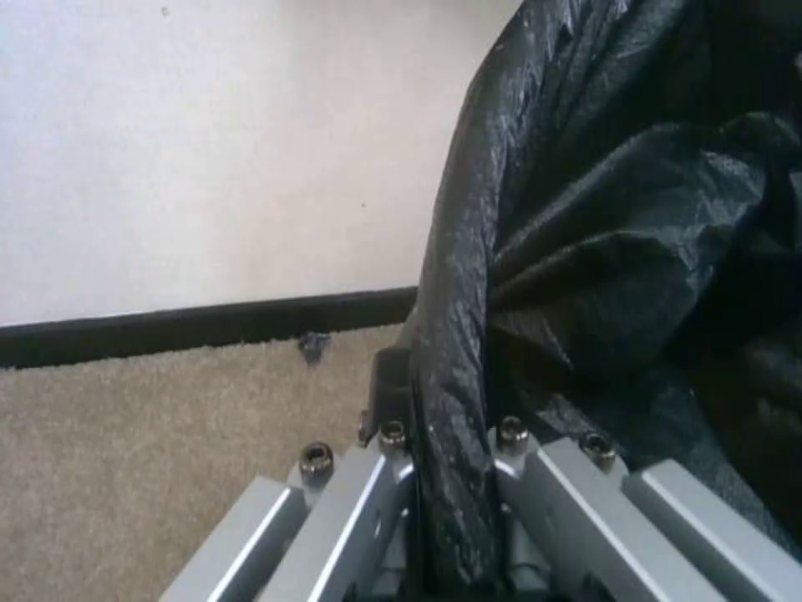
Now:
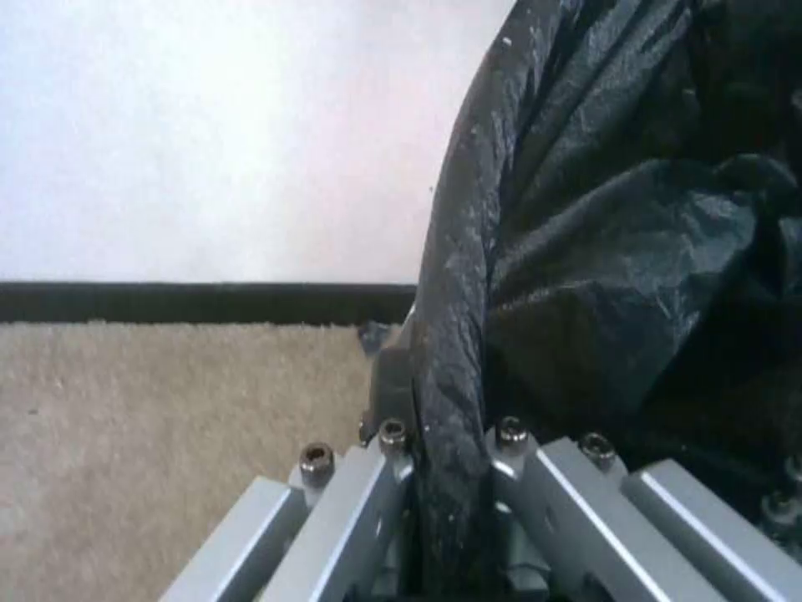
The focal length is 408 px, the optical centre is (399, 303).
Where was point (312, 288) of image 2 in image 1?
[251, 307]
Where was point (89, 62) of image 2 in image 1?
[1, 93]
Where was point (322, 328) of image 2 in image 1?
[263, 344]
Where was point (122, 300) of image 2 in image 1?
[37, 342]
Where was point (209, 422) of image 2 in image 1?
[153, 455]
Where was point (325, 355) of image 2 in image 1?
[268, 370]
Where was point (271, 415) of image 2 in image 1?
[219, 437]
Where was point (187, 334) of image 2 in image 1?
[117, 368]
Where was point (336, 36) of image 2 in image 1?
[273, 70]
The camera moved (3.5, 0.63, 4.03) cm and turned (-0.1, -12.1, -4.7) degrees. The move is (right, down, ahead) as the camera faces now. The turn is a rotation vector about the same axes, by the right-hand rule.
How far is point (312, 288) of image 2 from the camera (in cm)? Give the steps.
Match in image 1: (251, 307)
Lens distortion: small
With the camera's turn undone = (251, 307) rotated by (0.1, 12.1, 4.7) degrees = (343, 298)
Disparity in x = 343 − 312 = 31 px
Pixels from centre = 343 − 399 = -56 px
Depth = (focal length × move right − pixels from centre × move ahead) / disparity = (408 × 3.5 − (-56) × 4.03) / 31 = (1428 − (-225.68)) / 31 = 1653.68 / 31 = 53.3 cm
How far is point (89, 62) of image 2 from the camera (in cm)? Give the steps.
Match in image 1: (1, 93)
Lens distortion: small, but non-square pixels can throw off triangulation
Depth ≈ 37.0 cm
